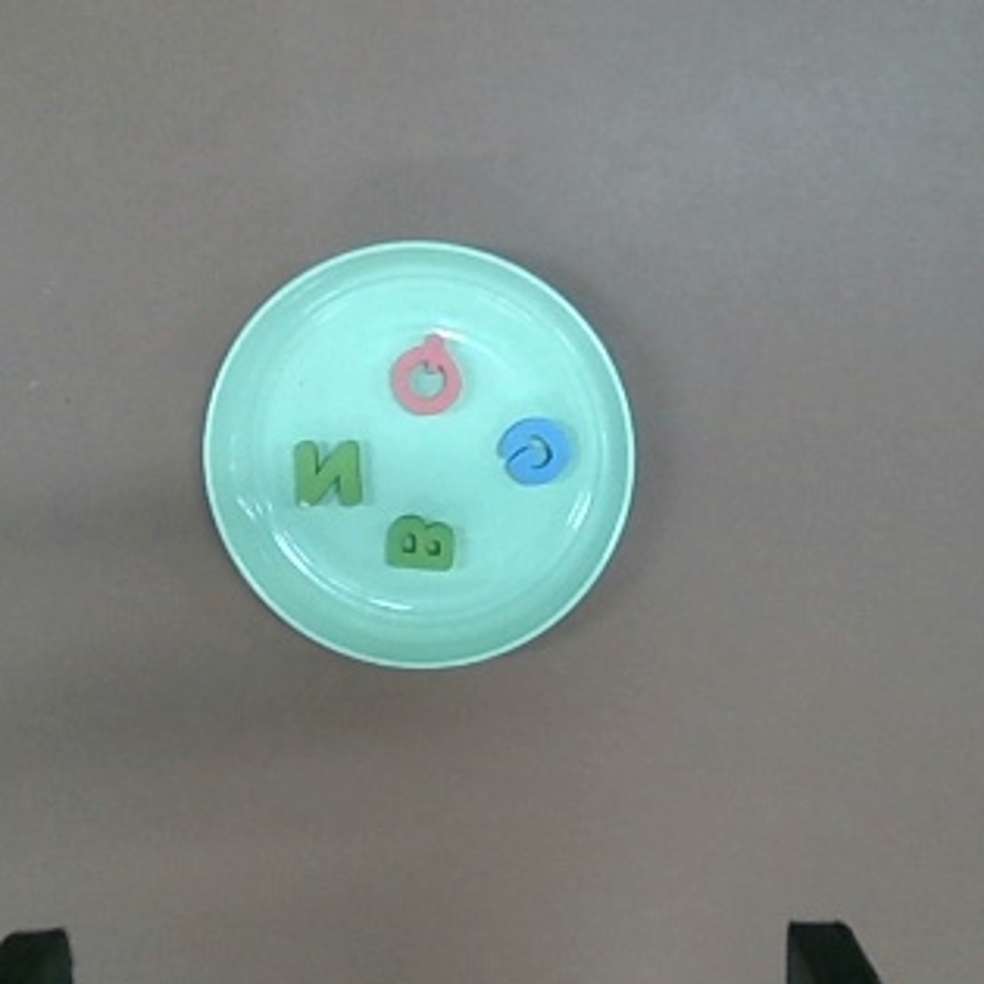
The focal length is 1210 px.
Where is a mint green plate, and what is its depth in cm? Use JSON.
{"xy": [417, 426], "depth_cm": 57.5}
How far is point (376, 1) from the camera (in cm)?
54.6
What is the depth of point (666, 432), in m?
0.58
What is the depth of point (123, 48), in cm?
55.3
